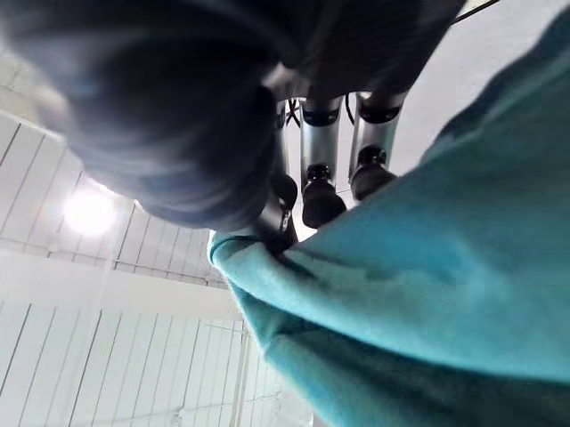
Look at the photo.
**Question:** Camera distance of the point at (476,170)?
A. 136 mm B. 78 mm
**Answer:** B

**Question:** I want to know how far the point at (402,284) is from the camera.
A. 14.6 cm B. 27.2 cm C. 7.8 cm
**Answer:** C

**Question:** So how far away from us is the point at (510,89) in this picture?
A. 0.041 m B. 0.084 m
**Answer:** B

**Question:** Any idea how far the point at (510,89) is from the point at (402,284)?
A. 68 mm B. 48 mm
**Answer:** A

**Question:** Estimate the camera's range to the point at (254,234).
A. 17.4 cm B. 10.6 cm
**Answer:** B

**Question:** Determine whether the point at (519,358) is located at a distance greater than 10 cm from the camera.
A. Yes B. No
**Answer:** B

